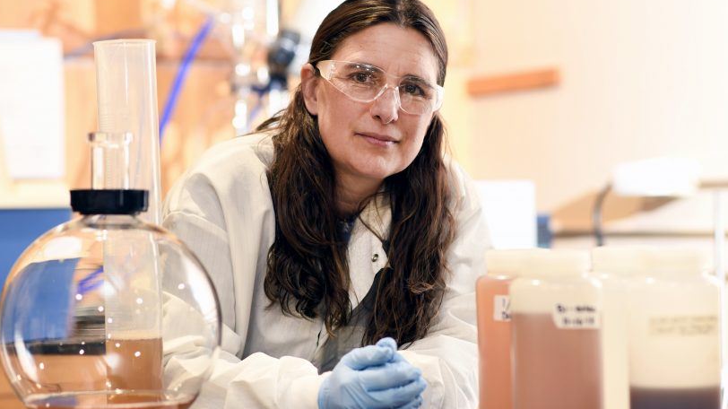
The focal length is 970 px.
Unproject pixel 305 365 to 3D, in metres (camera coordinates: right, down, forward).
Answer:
(-0.07, 0.20, 1.21)

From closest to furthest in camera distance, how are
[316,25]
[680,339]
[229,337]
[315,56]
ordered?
[680,339] < [229,337] < [315,56] < [316,25]

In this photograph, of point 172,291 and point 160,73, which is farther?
point 160,73

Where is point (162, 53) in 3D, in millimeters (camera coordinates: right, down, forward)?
(-677, -508, 3265)

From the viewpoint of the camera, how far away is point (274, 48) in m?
3.04

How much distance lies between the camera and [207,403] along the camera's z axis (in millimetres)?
1182

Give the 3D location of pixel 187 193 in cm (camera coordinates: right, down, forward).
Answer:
(-26, -2, 143)

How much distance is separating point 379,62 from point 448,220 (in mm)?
302

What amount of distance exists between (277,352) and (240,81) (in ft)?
5.71

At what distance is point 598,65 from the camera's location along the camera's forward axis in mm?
3524

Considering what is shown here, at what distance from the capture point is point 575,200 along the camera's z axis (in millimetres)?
3587

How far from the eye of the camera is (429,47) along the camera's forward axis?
5.03 feet

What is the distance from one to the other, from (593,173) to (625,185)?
0.41 m

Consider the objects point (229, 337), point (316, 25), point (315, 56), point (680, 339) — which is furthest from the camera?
point (316, 25)

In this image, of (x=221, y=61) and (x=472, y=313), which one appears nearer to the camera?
(x=472, y=313)

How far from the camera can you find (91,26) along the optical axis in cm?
314

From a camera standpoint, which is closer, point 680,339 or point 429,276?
point 680,339

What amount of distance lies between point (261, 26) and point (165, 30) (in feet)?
1.14

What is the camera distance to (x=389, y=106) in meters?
1.47

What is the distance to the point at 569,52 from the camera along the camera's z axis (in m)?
3.62

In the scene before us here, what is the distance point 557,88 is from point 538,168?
31 cm

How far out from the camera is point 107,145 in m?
0.92

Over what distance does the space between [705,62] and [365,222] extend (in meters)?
2.06
